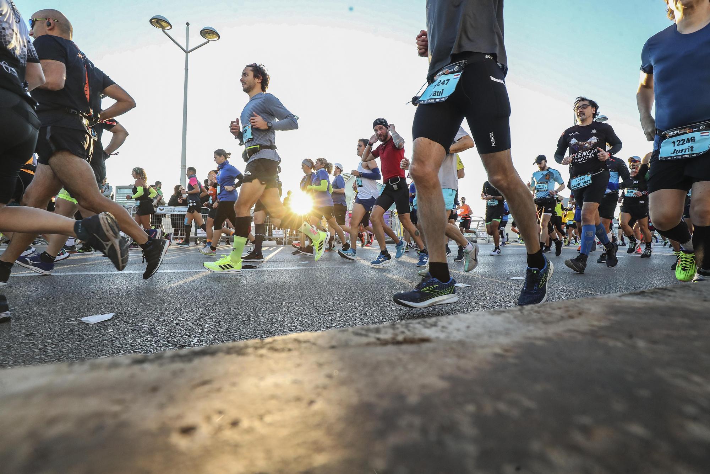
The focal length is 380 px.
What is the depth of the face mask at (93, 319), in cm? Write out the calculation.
Opposite edges: (66, 322), (113, 316)
Physical span ≈ 21.5 cm
Apparent span = sqrt((113 - 66)^2 + (322 - 316)^2) = 47 px
Depth = focal length * physical span / apparent span = 380 * 21.5 / 47 = 173.8 cm
